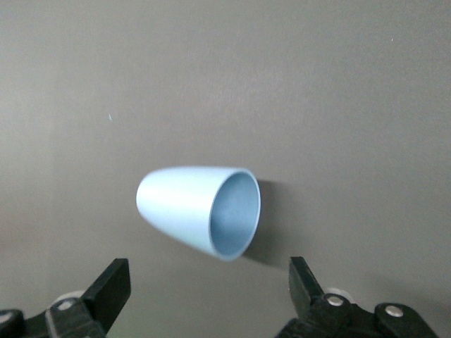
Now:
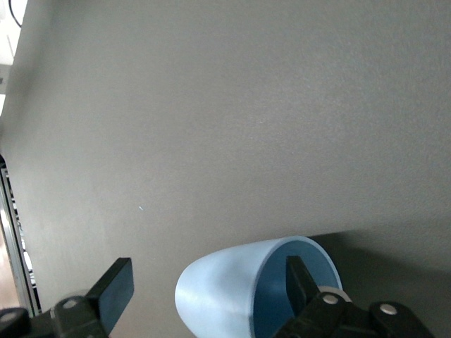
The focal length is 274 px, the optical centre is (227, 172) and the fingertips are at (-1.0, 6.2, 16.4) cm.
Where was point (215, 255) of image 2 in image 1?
[176, 171]
